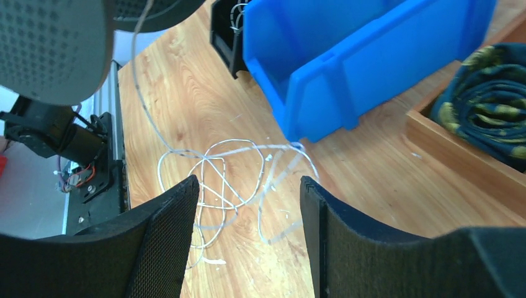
Prompt: Tapping the wooden compartment tray at (499, 180) on its right edge sends it which way, away from the centre or toward the centre of the image?
Response: toward the centre

Prompt: Which side of the image is free of the wooden compartment tray at (499, 180), left or right?
Response: left

